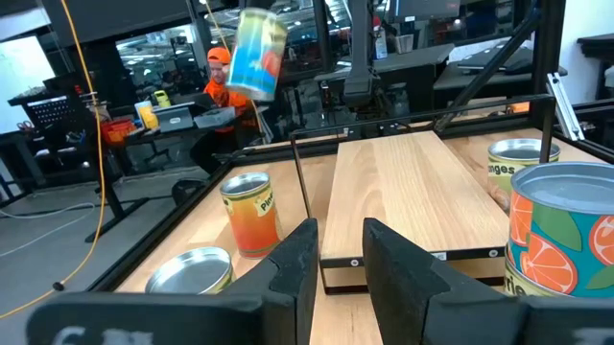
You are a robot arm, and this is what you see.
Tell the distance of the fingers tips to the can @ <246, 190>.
~31.4 centimeters
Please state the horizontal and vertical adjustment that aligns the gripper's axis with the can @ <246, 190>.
left: 9.5 centimeters, down: 10.2 centimeters
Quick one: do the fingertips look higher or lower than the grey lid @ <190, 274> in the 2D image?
higher
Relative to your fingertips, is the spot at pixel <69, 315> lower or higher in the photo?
lower
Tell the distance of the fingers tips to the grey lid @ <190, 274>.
~19.7 centimeters
